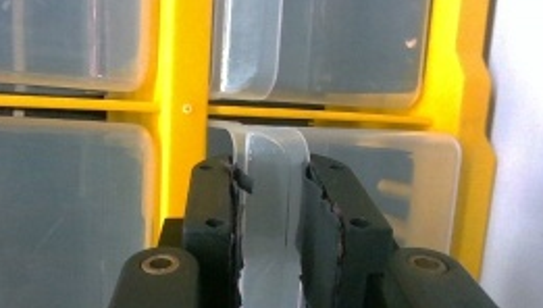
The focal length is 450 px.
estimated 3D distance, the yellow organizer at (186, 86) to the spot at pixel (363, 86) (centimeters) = 6.1
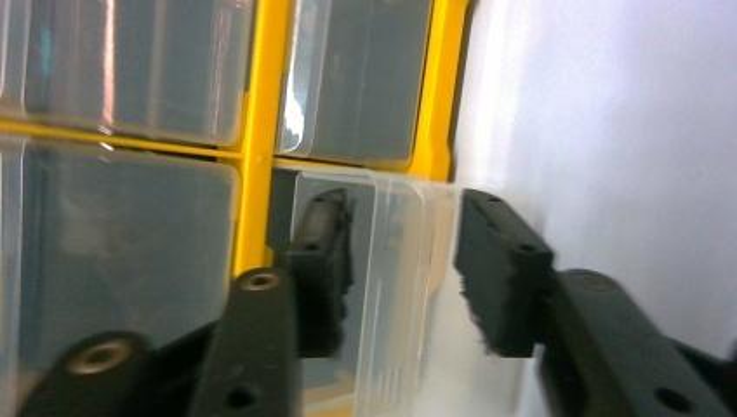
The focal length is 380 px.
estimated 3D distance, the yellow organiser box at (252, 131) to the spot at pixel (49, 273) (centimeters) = 9.0
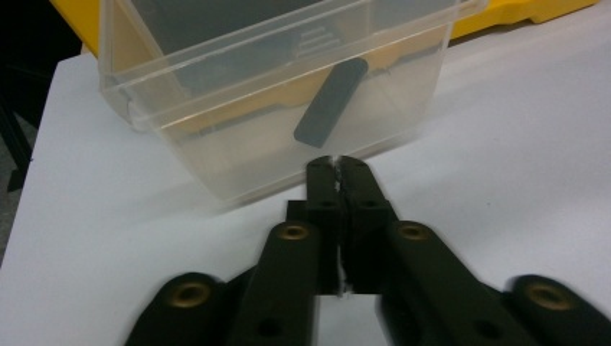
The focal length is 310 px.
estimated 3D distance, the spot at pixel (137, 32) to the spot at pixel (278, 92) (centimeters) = 8.5
